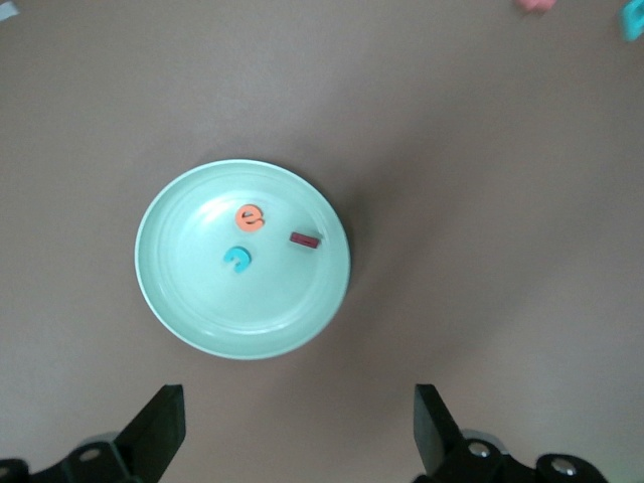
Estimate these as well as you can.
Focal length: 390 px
Q: At which pixel can you see a green plate, and how far away, in mm? Answer in JSON.
A: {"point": [181, 303], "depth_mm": 383}
